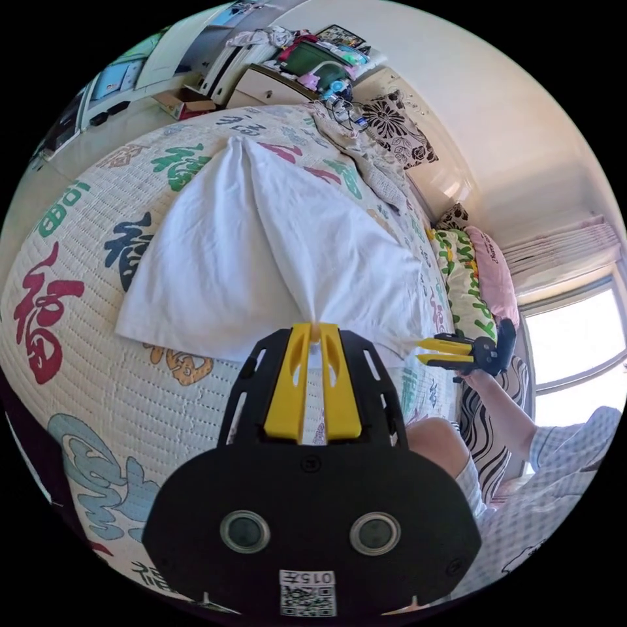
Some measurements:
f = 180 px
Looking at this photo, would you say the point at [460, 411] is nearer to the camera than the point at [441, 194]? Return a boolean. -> True
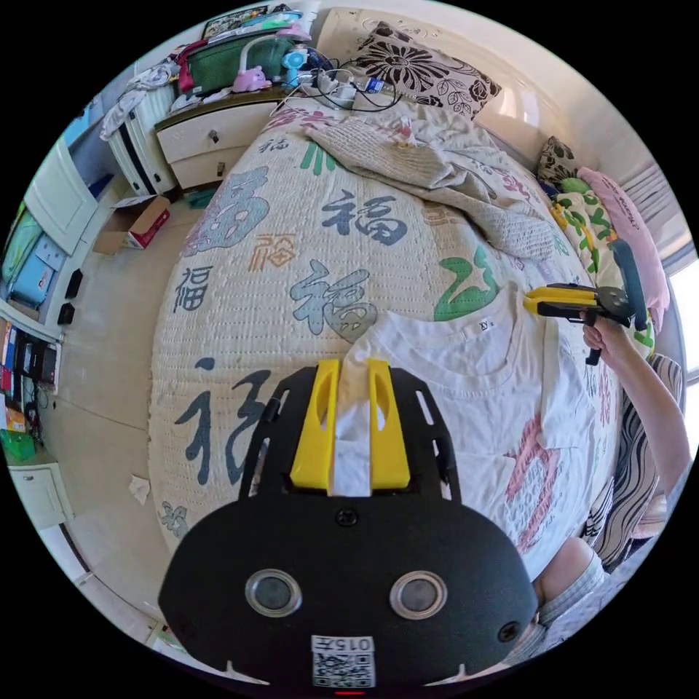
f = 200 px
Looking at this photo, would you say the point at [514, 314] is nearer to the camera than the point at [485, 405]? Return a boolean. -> False
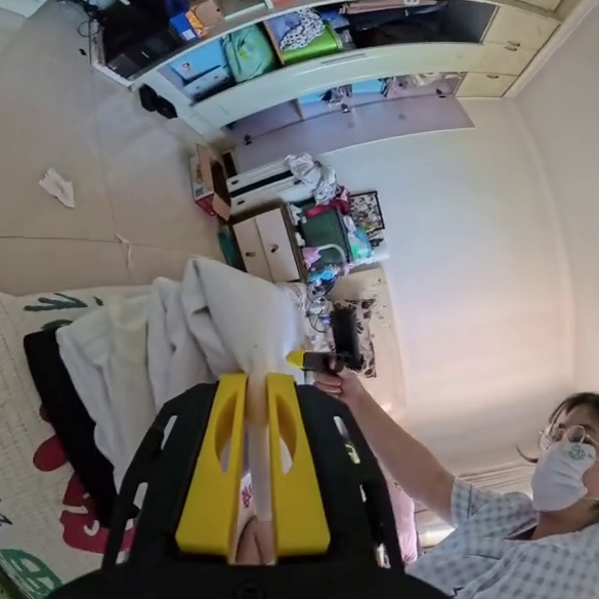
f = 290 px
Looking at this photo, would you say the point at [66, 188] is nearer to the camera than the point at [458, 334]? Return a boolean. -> True
